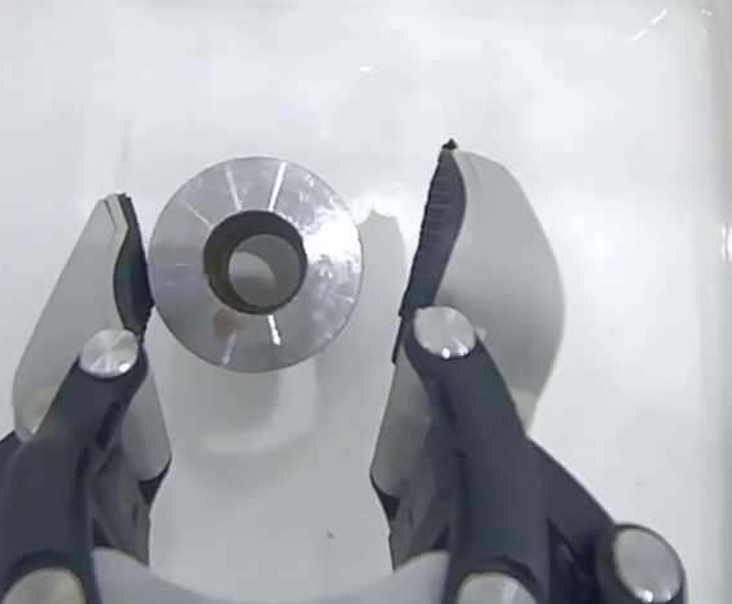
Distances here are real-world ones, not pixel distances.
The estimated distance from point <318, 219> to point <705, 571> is 14.3 centimetres.
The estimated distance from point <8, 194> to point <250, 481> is 9.5 centimetres.
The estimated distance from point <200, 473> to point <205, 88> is 9.8 centimetres.
